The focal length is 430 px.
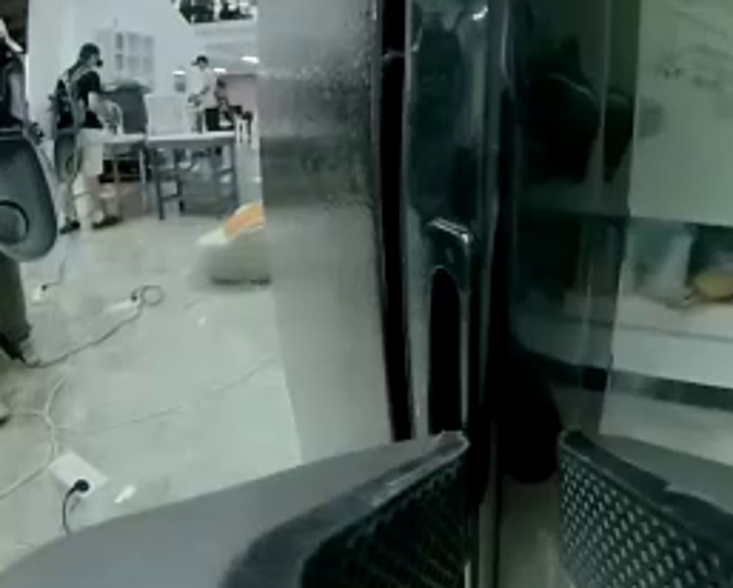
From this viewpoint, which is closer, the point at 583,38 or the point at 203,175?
the point at 583,38

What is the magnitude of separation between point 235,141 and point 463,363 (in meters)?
4.516

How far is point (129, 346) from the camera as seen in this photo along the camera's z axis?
2.036 m

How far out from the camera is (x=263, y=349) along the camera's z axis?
194.7 centimetres

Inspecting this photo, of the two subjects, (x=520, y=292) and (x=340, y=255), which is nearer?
(x=520, y=292)

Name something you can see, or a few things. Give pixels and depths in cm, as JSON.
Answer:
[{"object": "door", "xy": [714, 115], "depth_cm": 9.2}]

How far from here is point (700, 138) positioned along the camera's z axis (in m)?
0.093

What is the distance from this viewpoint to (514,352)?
92 mm

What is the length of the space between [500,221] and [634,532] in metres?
0.068

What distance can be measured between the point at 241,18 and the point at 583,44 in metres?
5.293

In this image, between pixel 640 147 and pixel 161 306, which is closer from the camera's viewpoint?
pixel 640 147

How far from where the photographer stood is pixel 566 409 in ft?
0.328

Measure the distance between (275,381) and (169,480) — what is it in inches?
21.53

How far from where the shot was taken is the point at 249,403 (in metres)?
1.630

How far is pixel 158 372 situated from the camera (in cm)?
183.9

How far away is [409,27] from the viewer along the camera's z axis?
0.093 m

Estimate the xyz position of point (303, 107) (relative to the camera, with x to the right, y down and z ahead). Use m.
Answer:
(-0.028, -0.073, 0.168)

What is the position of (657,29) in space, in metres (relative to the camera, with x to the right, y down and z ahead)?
(0.070, -0.067, 0.078)
